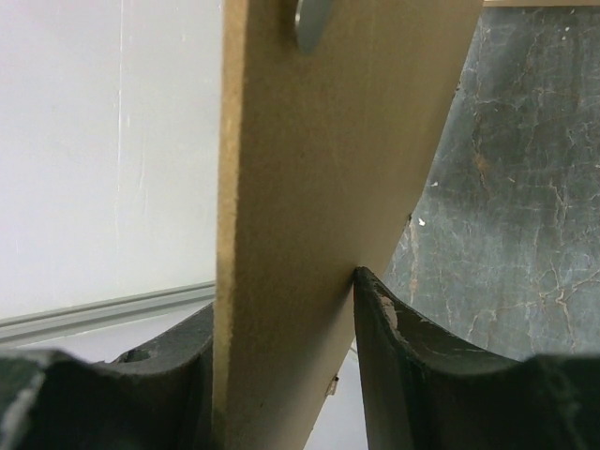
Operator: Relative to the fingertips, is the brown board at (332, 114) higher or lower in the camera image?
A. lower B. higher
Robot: B
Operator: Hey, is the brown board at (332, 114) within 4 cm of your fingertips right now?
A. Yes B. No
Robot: B
